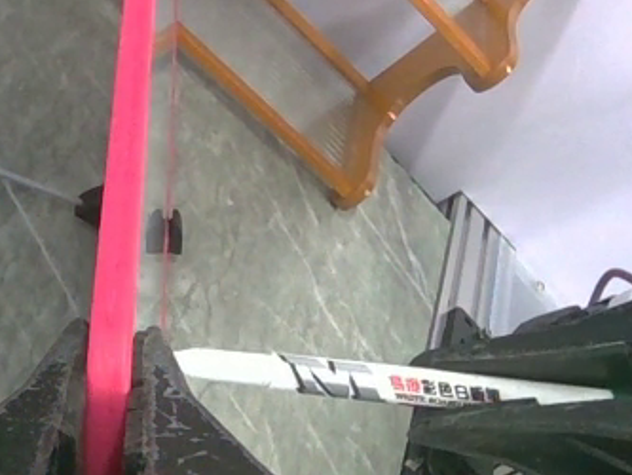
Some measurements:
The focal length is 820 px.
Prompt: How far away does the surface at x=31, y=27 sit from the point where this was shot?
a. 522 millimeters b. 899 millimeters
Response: a

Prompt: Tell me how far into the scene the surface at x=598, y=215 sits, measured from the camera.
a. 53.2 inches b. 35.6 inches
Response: b

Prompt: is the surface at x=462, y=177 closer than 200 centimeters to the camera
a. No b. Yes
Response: b

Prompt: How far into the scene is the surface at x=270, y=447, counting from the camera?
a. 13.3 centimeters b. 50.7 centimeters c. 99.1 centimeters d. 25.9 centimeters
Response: b

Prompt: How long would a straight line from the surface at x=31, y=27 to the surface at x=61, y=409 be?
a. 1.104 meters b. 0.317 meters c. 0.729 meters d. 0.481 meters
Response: d

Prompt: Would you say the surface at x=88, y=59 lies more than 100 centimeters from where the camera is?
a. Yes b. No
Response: b

